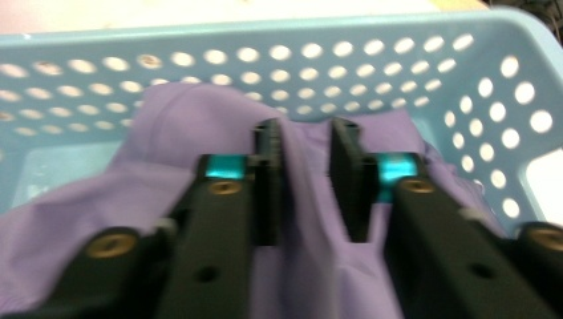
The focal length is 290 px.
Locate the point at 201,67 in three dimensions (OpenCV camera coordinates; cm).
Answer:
(-3.7, -4.3, 13.5)

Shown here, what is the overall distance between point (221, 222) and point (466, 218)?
0.182 feet

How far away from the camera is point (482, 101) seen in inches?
5.87

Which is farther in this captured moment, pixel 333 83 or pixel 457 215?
pixel 333 83

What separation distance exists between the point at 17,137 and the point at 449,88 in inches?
10.07

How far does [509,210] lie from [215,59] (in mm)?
163

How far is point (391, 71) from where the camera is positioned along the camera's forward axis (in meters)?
0.152

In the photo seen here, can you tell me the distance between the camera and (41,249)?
0.143 meters

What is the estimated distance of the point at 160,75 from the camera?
13.6cm

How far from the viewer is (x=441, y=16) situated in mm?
127

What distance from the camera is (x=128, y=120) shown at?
0.170 metres

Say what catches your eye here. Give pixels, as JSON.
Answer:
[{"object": "purple cloth", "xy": [85, 200]}]

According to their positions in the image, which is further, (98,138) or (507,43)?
(98,138)

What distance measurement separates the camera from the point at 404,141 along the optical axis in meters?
0.185

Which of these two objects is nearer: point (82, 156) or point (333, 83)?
point (333, 83)

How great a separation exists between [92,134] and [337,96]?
0.153 metres

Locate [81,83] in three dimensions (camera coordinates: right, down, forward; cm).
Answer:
(-9.7, -3.7, 13.9)

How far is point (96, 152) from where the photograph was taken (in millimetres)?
189
